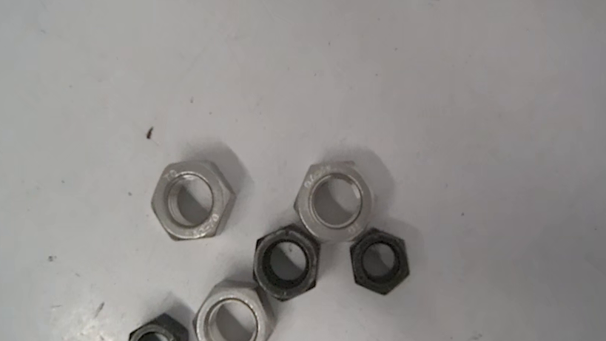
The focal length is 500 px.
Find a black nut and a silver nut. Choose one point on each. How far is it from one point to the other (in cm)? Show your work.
Black nut: pixel (374, 277), depth ~ 15.7 cm
Silver nut: pixel (186, 227), depth ~ 16.2 cm
Gap across the image ~ 6.2 cm
Depth gap = 16.2 - 15.7 = 0.5 cm
Straight-line distance = sqrt(gap across the image**2 + depth gap**2) = sqrt(6.2**2 + 0.5**2) = 6.2 cm
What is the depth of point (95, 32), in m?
0.172
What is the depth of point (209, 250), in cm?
16.6
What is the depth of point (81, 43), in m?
0.172
